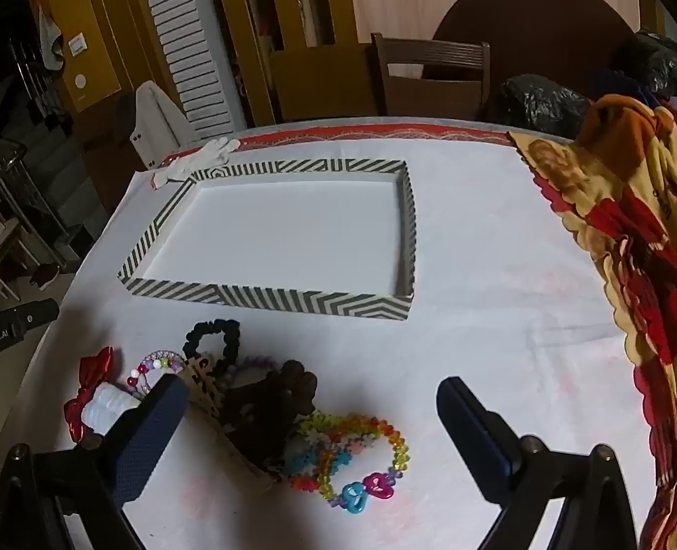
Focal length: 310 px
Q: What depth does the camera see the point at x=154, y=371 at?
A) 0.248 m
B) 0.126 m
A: A
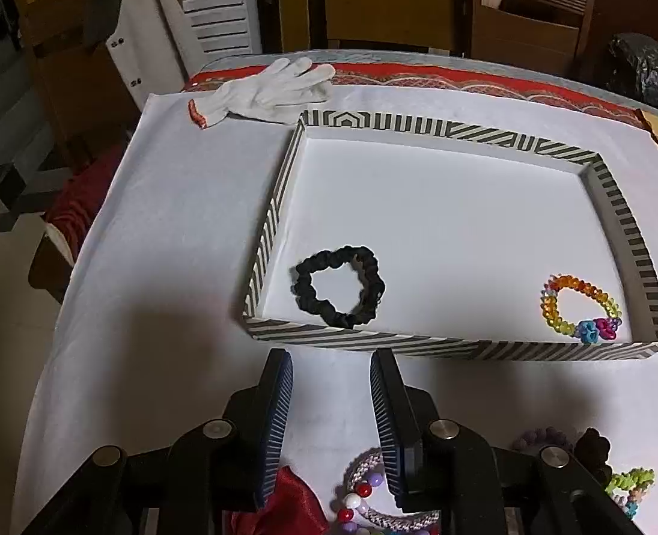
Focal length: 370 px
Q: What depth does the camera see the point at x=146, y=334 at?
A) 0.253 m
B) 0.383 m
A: A
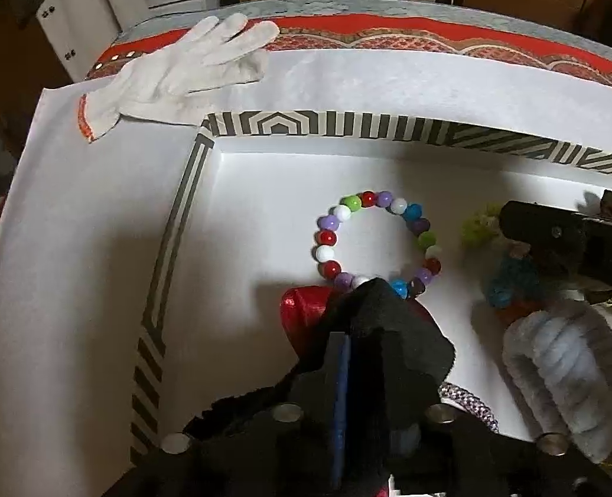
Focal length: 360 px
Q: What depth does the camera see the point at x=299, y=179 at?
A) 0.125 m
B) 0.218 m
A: B
